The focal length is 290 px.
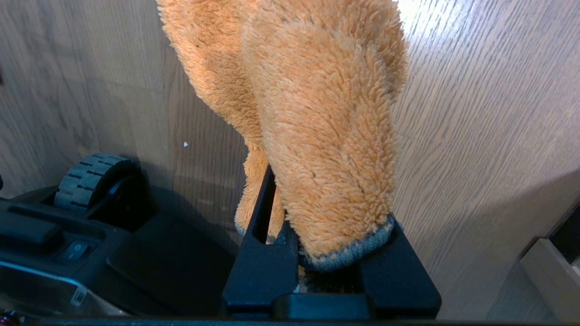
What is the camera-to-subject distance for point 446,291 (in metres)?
0.566

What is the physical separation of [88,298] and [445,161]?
479 mm

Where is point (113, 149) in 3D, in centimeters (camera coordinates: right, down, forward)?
(-30.7, -2.3, 50.5)

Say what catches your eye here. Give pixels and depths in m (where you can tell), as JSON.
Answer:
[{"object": "wheel", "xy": [91, 176], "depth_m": 0.411}, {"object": "cloth", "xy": [317, 113]}]

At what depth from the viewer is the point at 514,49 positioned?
0.350 meters

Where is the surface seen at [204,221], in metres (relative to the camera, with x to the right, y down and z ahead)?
(-0.162, 0.112, 0.549)

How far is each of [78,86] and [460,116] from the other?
1.898 ft

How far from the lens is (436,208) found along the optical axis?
1.546 feet

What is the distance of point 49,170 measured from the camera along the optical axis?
549 mm

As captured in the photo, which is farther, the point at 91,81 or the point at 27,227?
the point at 91,81

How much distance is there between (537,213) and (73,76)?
30.27 inches

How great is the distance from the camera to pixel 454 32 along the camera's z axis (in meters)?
0.351

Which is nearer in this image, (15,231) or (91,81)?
(15,231)

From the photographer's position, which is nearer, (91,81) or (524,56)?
(524,56)

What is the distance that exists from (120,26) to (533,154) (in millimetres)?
615

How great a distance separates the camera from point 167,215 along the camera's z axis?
0.502 m

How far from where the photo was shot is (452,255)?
51.7cm

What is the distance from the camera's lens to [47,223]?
0.326 metres
